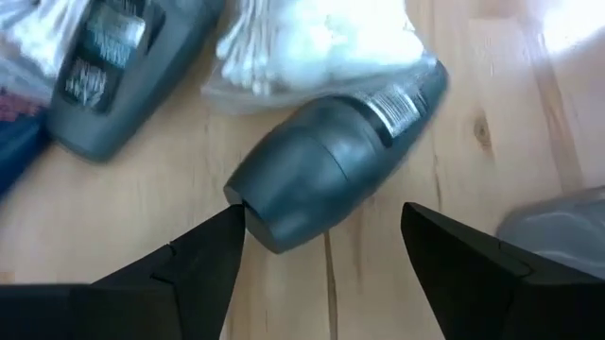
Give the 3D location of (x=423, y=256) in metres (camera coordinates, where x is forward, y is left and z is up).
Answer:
(0.093, -0.037, -0.027)

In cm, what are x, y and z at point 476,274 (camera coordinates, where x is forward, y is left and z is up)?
(6.9, -4.0, -2.4)

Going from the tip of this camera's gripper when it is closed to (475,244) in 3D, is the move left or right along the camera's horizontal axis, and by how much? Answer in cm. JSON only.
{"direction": "right", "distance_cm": 3.1}

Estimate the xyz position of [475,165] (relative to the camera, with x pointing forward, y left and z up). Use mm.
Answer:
(147, -83, 1)

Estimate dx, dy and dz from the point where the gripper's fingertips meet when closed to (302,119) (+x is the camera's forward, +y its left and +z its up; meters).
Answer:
(0.002, 0.010, 0.036)

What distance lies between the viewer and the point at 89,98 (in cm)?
11.8

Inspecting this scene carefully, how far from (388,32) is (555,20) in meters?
0.122

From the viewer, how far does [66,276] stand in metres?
0.126

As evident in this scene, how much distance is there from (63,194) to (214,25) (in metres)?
0.099

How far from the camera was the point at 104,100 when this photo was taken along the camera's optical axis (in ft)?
0.385

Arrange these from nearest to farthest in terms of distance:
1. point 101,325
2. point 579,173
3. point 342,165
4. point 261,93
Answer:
point 101,325 → point 342,165 → point 261,93 → point 579,173

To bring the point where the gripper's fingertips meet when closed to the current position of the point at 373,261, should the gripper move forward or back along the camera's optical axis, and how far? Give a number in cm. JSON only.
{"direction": "forward", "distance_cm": 2.5}

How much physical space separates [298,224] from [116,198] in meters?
0.086

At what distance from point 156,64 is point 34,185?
0.078m

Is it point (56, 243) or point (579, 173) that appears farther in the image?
point (579, 173)

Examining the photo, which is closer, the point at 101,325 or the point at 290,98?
the point at 101,325

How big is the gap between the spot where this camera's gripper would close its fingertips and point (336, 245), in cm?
3.0

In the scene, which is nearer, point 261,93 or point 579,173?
point 261,93

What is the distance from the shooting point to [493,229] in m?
0.140

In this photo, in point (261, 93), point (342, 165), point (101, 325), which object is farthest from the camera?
point (261, 93)

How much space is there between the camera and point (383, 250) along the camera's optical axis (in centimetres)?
13.5

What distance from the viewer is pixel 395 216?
139mm

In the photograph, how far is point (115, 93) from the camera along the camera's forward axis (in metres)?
0.117

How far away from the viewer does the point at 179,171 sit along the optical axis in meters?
0.139

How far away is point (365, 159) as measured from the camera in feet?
0.353

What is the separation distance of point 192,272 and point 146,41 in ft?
0.306

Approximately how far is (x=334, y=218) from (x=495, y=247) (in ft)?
0.163
